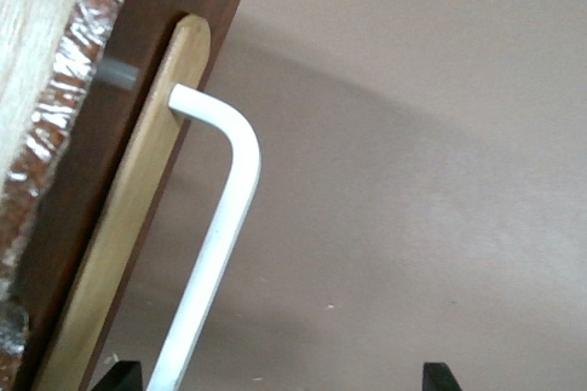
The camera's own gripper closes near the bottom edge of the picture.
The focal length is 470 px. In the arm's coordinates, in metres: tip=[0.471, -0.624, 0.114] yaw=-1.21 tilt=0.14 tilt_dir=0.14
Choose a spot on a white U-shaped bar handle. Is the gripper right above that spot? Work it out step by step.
White U-shaped bar handle: pixel (190, 102)
Going straight down, the gripper lands at: (291, 321)
Offset right in the image ≈ -0.024 m
Offset up in the image ≈ 0.091 m
Image right, in the arm's axes = (cos(yaw), sin(yaw)) = (cos(-1.21), sin(-1.21)) = (0.353, -0.936)
Image up, in the arm's axes = (-sin(yaw), cos(yaw)) = (0.936, 0.353)
Move = offset right × image right + offset up × image up = -0.024 × (0.353, -0.936) + 0.091 × (0.936, 0.353) = (0.077, 0.055) m
Target = tip + move = (0.471, -0.624) + (0.077, 0.055) = (0.548, -0.569) m
Length of the move = √(0.077² + 0.055²) = 0.095 m
Lined up (within 0.02 m)? 0.095 ≥ 0.02, so no
